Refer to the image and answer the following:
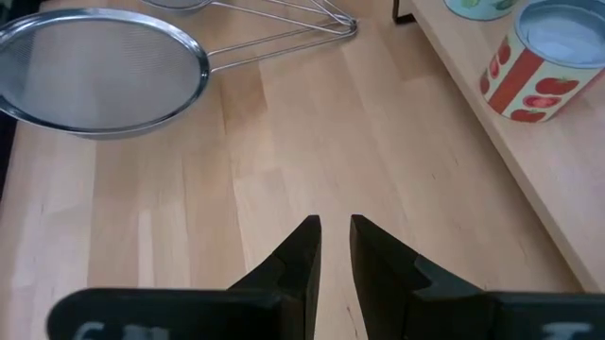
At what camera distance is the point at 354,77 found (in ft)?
1.043

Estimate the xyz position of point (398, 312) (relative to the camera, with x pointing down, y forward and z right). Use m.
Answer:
(0.029, 0.064, 0.020)

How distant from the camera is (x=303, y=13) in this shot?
14.37 inches

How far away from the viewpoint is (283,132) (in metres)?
0.301

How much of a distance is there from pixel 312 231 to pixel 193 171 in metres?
0.234

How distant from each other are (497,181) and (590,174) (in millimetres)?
60

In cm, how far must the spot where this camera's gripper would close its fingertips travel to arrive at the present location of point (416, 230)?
16.0

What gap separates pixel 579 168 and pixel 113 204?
0.379 metres

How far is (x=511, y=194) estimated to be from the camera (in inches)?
9.79

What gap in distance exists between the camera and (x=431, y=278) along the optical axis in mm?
63

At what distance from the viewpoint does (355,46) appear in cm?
33.5

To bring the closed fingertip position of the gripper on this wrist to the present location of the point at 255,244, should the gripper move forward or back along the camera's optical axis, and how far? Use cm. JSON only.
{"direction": "forward", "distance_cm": 14.8}

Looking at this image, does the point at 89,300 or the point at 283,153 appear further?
the point at 283,153

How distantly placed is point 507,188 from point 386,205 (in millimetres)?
100

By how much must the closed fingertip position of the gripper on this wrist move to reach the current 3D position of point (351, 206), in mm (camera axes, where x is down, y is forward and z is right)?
(9, 152, 29)

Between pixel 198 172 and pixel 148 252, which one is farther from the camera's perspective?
pixel 198 172

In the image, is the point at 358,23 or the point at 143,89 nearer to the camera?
the point at 143,89

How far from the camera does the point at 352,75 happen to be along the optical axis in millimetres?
320

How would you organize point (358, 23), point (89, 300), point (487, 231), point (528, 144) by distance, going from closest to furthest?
point (89, 300)
point (528, 144)
point (487, 231)
point (358, 23)

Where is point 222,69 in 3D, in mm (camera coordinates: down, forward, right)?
(-118, 344, -93)

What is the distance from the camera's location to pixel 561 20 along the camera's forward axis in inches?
7.89

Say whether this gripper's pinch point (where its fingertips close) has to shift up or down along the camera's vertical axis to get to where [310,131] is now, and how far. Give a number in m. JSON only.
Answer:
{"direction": "up", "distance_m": 0.060}

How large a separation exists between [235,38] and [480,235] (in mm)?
328

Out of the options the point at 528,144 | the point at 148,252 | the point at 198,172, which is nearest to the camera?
the point at 528,144

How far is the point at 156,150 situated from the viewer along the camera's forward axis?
1.017 feet

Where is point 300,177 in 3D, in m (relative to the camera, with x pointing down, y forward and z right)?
(0.003, 0.278, -0.004)

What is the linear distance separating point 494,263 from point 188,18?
424 mm
